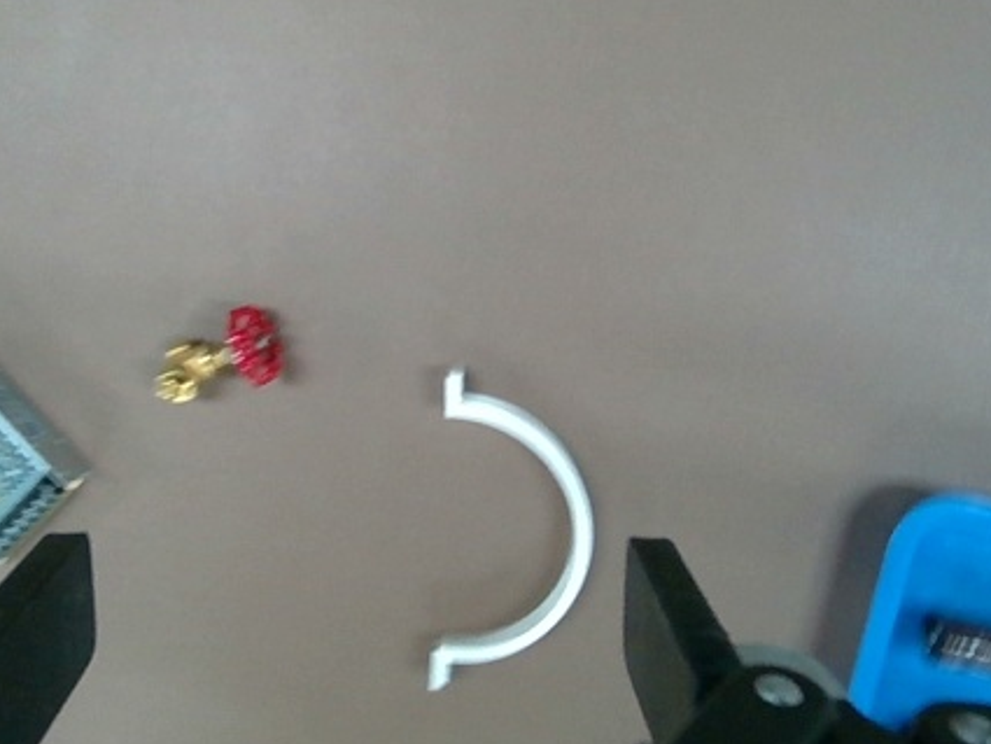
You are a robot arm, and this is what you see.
[INFO] the red-handled brass valve at pixel [246, 348] left-right offset relative to the gripper (centimeters; count left as positive): 9.2
[INFO] remaining gripper advance to the red-handled brass valve at pixel [246, 348] (centimeters): 37.7
